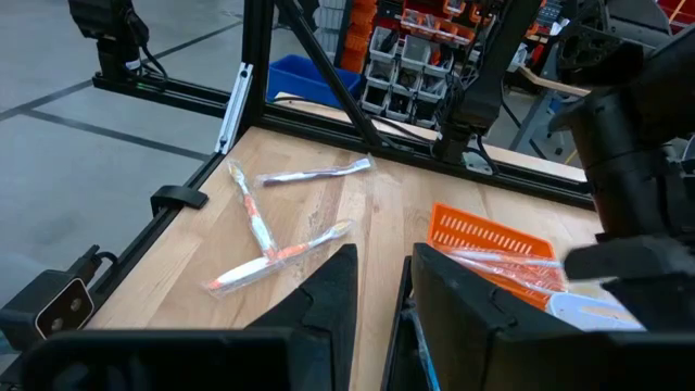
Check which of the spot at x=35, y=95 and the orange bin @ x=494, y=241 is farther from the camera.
the spot at x=35, y=95
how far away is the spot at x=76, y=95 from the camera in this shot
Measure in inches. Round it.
around 85 inches
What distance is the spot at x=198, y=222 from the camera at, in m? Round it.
around 0.41 meters
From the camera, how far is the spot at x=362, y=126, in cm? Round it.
around 60 centimeters
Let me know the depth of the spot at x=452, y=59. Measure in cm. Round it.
around 204 centimeters
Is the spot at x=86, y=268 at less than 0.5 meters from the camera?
yes
